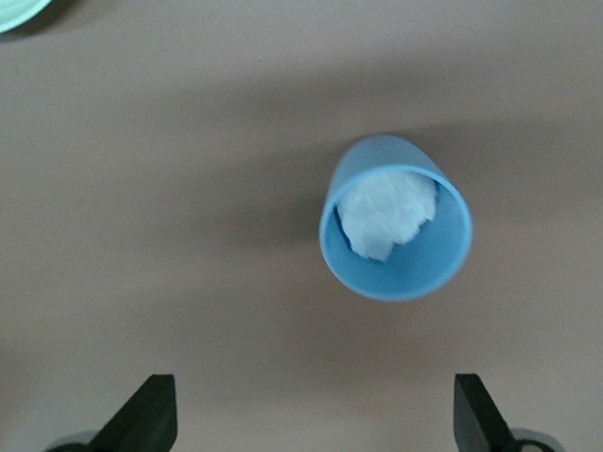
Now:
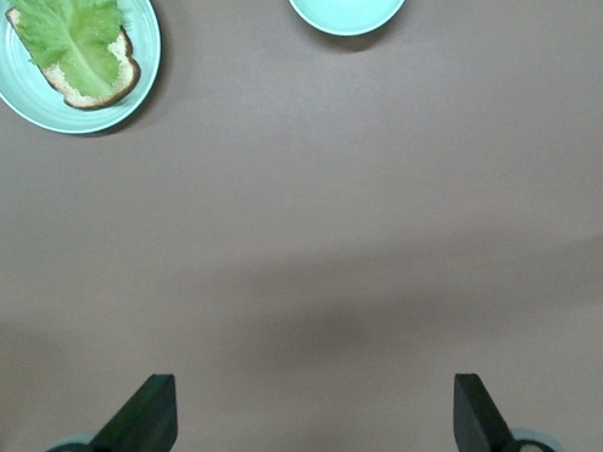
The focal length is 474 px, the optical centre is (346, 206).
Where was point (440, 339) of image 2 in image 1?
[572, 335]
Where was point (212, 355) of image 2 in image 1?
[246, 363]
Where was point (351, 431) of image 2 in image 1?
[436, 441]
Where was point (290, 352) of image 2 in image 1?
[357, 357]
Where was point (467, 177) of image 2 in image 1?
out of view
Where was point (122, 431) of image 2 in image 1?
on the gripper
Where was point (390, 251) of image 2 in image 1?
[516, 221]
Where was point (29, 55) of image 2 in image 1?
out of view
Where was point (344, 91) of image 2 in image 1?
out of view
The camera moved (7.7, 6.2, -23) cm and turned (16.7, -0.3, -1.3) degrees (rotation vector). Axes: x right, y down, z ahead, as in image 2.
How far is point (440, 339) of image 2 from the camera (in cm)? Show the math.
Same point in image 1: (572, 335)
Lens distortion: small
With the camera's turn undone = (572, 335) rotated by (-16.7, 0.3, 1.3) degrees = (602, 508)
Parallax in y = 508 - 339 = 169 px
Pixels from centre = 508 - 206 = 302 px
Depth = (focal length * move down - pixels from centre * move ahead) / parallax = (474 * 6.2 - 302 * (-23)) / 169 = (2938.8 - (-6946)) / 169 = 9884.8 / 169 = 58.5 cm
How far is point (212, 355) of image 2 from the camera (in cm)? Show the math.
Same point in image 1: (246, 363)
Lens distortion: small
With the camera's turn undone = (246, 363) rotated by (-16.7, 0.3, 1.3) degrees = (227, 535)
Parallax in y = 535 - 355 = 180 px
Pixels from centre = 535 - 206 = 329 px
Depth = (focal length * move down - pixels from centre * move ahead) / parallax = (474 * 6.2 - 329 * (-23)) / 180 = (2938.8 - (-7567)) / 180 = 10505.8 / 180 = 58.4 cm
